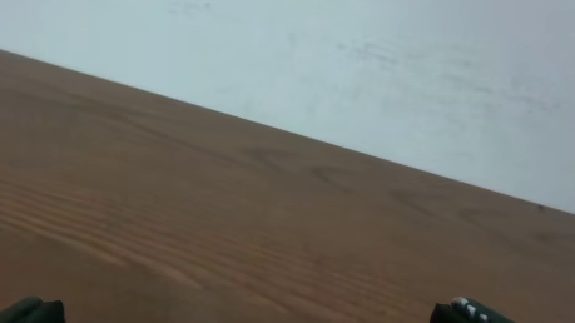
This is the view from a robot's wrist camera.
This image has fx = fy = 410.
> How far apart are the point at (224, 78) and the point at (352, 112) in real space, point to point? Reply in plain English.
~18.8 cm
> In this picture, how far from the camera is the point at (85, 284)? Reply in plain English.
Around 27.7 cm.
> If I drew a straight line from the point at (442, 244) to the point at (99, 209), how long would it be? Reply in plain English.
That's roughly 36.5 cm.
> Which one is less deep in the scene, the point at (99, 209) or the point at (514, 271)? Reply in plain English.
The point at (99, 209), I think.
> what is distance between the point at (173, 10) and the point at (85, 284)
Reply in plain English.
roughly 39.2 cm
